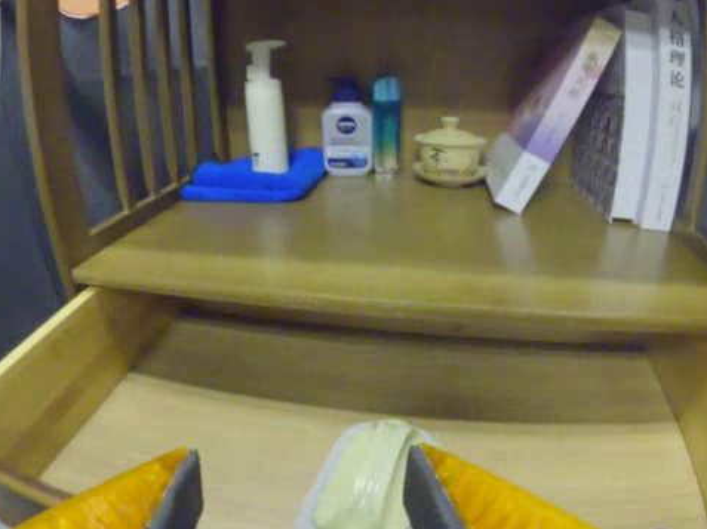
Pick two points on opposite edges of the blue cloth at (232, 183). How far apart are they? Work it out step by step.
Real size ~ 16.7 cm
Edges: (181, 191), (323, 171)
Size in pixels = sqrt((323 - 181)**2 + (191 - 171)**2) = 143 px
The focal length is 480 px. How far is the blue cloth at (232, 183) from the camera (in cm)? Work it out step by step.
Distance from the camera = focal length * real size / size in pixels = 480 * 16.7 / 143 = 56.1 cm
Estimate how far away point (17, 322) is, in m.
1.079
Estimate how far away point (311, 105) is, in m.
0.593
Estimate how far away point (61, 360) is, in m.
0.319
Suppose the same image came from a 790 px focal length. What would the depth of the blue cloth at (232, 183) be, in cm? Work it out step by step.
Distance from the camera = focal length * real size / size in pixels = 790 * 16.7 / 143 = 92.3 cm
